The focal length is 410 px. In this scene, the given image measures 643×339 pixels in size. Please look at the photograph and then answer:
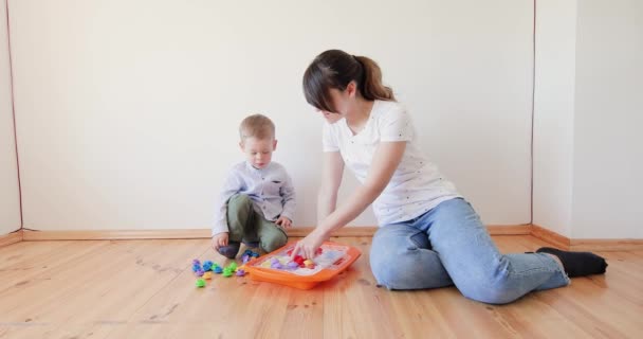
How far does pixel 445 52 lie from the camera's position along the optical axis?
5.14 ft

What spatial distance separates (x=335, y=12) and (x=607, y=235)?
122cm

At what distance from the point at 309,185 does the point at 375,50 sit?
58cm

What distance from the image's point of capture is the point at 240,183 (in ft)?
4.89

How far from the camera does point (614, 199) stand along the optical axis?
136cm

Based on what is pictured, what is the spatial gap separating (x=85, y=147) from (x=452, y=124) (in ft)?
4.71

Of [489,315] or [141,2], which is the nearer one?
[489,315]

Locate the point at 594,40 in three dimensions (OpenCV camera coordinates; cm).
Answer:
(88, -41, 132)

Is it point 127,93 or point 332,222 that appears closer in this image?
point 332,222

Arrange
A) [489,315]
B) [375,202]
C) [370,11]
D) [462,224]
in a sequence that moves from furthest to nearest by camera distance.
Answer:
[370,11] > [375,202] > [462,224] > [489,315]

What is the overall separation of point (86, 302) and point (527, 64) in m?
1.64

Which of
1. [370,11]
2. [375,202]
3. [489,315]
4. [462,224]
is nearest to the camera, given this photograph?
[489,315]

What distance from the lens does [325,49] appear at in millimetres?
1571

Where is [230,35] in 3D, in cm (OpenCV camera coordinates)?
(-35, -51, 158)

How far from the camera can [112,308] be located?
939 millimetres

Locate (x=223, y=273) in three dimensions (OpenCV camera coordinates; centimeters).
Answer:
(-28, 30, 118)

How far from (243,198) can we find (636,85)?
1332 mm

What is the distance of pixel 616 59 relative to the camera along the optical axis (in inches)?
52.0

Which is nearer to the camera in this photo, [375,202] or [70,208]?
[375,202]

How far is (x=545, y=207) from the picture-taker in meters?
1.51

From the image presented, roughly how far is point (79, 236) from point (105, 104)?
1.75 feet

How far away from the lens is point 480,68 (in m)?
1.57

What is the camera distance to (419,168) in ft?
3.84
